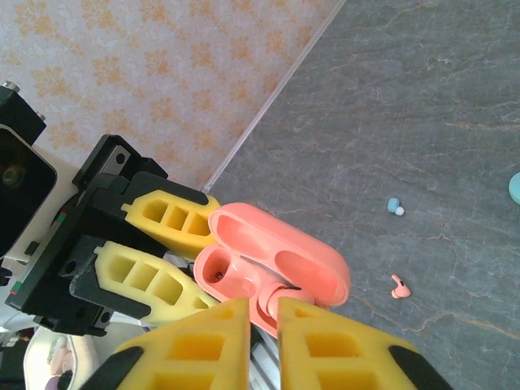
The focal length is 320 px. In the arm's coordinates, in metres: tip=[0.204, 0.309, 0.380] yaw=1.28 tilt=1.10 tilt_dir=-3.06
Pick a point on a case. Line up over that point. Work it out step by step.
Case: pixel (280, 260)
Going straight down, the gripper lands at: (456, 359)
Error right in the image ≈ -0.007 m
Error up in the image ≈ 0.022 m
Image right, in the arm's axes = (cos(yaw), sin(yaw)) = (cos(1.28), sin(1.28)) = (0.287, 0.958)
Image up, in the arm's axes = (-sin(yaw), cos(yaw)) = (-0.958, 0.287)
Move = error right × image right + error up × image up = -0.007 × (0.287, 0.958) + 0.022 × (-0.958, 0.287) = (-0.023, 0.000) m
Target = tip + move = (0.204, 0.309) + (-0.023, 0.000) = (0.181, 0.309) m
Length of the move = √((-0.023)² + 0.000²) = 0.023 m
Already lined up (within 0.02 m)? 0.023 ≥ 0.02, so no
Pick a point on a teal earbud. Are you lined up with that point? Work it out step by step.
Teal earbud: pixel (394, 205)
Going straight down, the gripper lands at: (456, 359)
Error right in the image ≈ -0.024 m
Error up in the image ≈ 0.191 m
Image right, in the arm's axes = (cos(yaw), sin(yaw)) = (cos(1.28), sin(1.28)) = (0.287, 0.958)
Image up, in the arm's axes = (-sin(yaw), cos(yaw)) = (-0.958, 0.287)
Move = error right × image right + error up × image up = -0.024 × (0.287, 0.958) + 0.191 × (-0.958, 0.287) = (-0.190, 0.032) m
Target = tip + move = (0.204, 0.309) + (-0.190, 0.032) = (0.014, 0.341) m
Length of the move = √((-0.190)² + 0.032²) = 0.193 m
Lined up (within 0.02 m)? 0.193 ≥ 0.02, so no
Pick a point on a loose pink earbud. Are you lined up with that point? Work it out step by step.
Loose pink earbud: pixel (399, 287)
Going straight down, the gripper lands at: (456, 359)
Error right in the image ≈ -0.041 m
Error up in the image ≈ 0.083 m
Image right, in the arm's axes = (cos(yaw), sin(yaw)) = (cos(1.28), sin(1.28)) = (0.287, 0.958)
Image up, in the arm's axes = (-sin(yaw), cos(yaw)) = (-0.958, 0.287)
Move = error right × image right + error up × image up = -0.041 × (0.287, 0.958) + 0.083 × (-0.958, 0.287) = (-0.091, -0.015) m
Target = tip + move = (0.204, 0.309) + (-0.091, -0.015) = (0.113, 0.294) m
Length of the move = √((-0.091)² + (-0.015)²) = 0.092 m
Lined up (within 0.02 m)? 0.092 ≥ 0.02, so no
